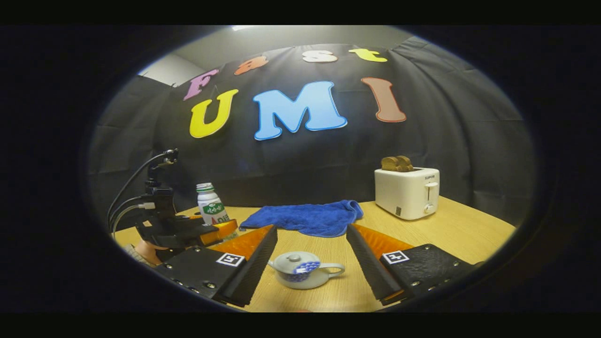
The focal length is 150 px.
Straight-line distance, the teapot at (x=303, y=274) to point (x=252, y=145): 62.0 centimetres.
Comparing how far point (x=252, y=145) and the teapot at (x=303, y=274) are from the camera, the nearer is the teapot at (x=303, y=274).
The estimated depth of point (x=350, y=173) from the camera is 57.2 centimetres.
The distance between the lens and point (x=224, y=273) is 6.0 centimetres.
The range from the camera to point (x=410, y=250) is 7.0 centimetres.
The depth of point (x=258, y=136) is 63.0 centimetres.
